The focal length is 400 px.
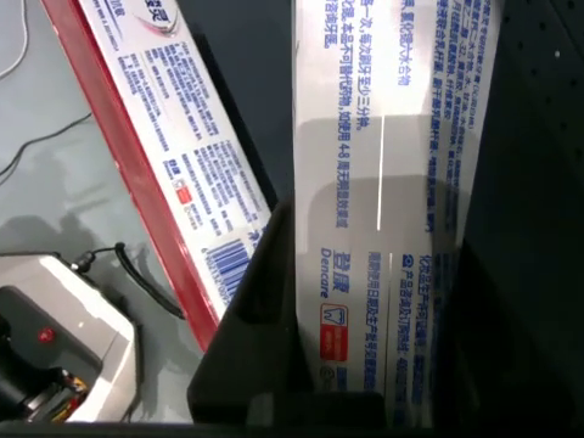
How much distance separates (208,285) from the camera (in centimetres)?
18.5

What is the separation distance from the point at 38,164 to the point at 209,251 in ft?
3.744

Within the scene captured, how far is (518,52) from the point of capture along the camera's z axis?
0.311 metres

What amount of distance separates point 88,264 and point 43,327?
0.801ft

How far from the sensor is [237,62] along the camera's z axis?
0.933 ft

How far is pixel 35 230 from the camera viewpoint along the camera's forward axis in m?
1.097

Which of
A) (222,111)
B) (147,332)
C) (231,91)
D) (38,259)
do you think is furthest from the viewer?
(147,332)

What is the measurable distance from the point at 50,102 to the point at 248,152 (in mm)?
1082

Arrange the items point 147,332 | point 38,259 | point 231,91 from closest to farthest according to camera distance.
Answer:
point 231,91
point 38,259
point 147,332

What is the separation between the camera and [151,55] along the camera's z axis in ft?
0.663

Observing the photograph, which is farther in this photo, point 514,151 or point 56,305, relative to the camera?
point 56,305

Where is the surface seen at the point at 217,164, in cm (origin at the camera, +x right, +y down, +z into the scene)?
(-3.6, -2.6, 19.5)

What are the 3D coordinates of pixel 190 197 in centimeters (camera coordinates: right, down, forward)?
(-4.7, -1.0, 19.0)

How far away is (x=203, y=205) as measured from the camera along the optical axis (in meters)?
0.190

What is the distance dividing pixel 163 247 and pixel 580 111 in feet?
1.041

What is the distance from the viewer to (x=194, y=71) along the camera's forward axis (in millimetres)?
205

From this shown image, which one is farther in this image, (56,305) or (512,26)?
(56,305)

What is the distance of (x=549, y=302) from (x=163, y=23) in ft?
1.040

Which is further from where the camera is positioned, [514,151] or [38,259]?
[38,259]

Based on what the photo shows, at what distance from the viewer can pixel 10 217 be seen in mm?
1097

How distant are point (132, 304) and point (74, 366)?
0.251 m

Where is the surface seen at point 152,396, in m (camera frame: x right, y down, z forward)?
(-0.355, 0.452, 1.052)

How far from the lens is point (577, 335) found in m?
0.292
